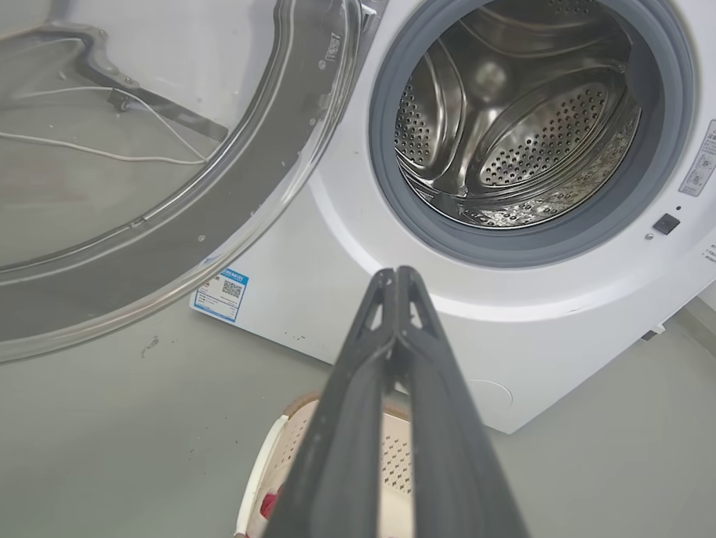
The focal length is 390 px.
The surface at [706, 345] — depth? 135.8 centimetres.
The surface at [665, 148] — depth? 36.5 centimetres.
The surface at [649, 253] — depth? 43.8 centimetres.
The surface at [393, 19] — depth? 36.3 centimetres.
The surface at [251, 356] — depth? 66.0 centimetres.
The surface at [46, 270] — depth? 26.4 centimetres.
